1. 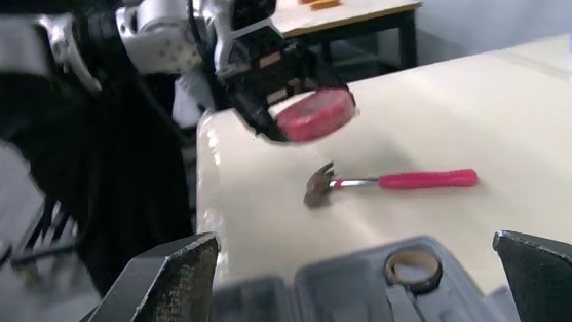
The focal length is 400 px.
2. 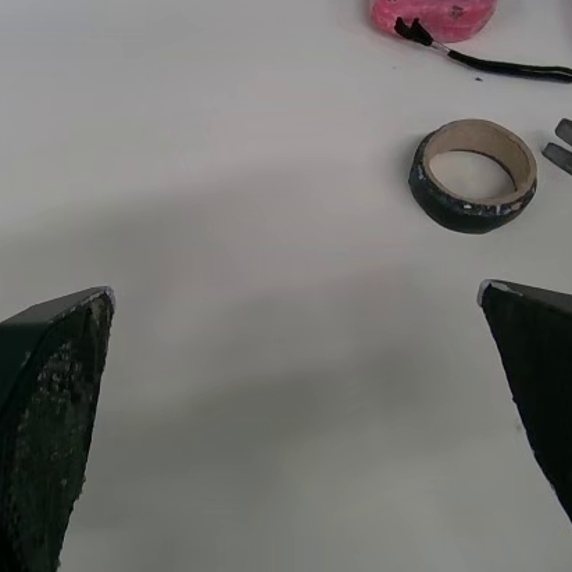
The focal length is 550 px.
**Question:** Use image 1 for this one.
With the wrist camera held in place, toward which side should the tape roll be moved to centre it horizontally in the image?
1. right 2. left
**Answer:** 2. left

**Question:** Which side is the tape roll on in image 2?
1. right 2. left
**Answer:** 1. right

